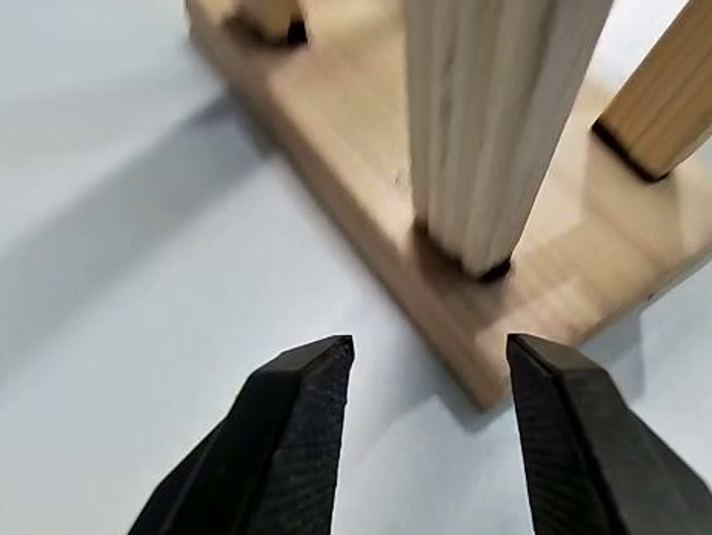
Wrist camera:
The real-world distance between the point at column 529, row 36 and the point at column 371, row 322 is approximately 12.0 centimeters.
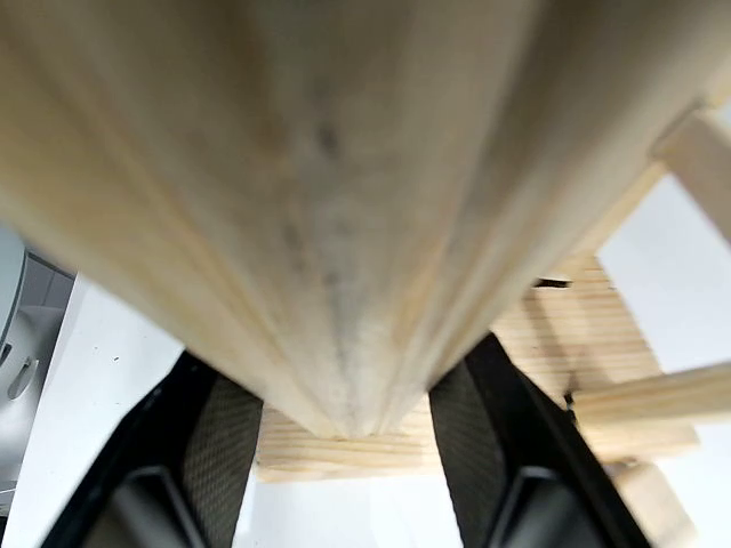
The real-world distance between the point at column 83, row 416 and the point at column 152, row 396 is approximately 19.3 centimeters.
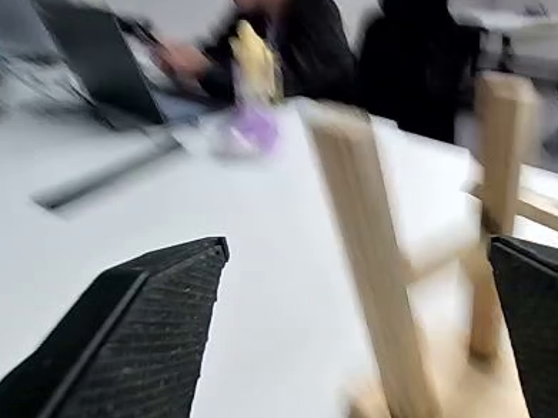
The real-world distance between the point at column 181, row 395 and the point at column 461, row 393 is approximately 29.4 centimeters.
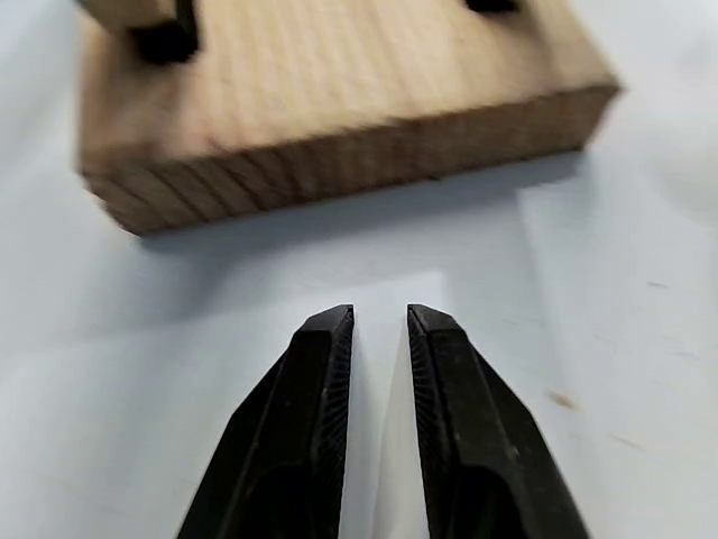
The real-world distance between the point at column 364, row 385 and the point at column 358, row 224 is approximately 5.4 centimeters.
